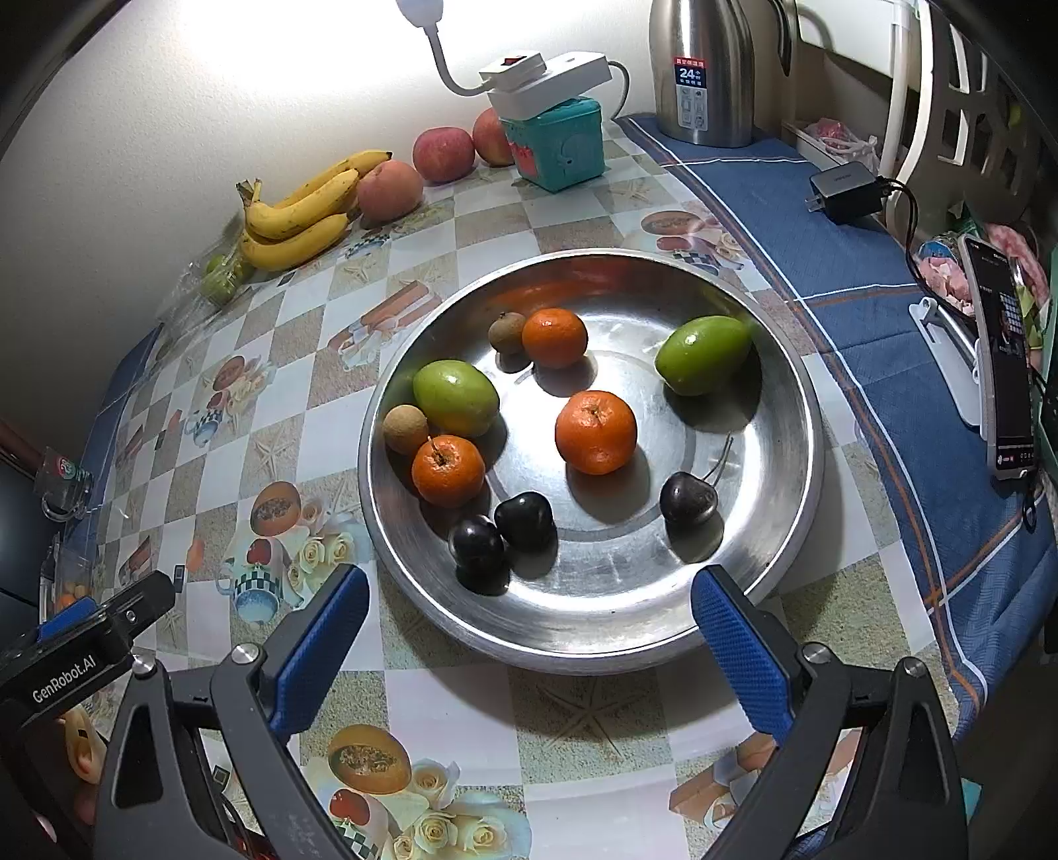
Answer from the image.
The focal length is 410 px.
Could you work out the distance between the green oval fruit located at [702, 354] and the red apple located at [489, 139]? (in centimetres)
36.7 cm
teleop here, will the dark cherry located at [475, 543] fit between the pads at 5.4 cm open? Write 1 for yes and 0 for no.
1
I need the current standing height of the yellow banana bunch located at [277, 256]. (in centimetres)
5.2 cm
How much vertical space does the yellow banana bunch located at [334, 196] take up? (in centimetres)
10.2 cm
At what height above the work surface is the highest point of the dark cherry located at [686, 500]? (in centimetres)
1.9 cm
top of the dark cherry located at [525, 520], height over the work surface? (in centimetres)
1.9 cm
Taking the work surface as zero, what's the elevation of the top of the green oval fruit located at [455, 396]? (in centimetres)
3.3 cm
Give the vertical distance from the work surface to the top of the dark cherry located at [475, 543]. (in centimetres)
2.4 cm
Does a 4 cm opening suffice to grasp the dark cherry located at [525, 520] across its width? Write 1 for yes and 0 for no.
1
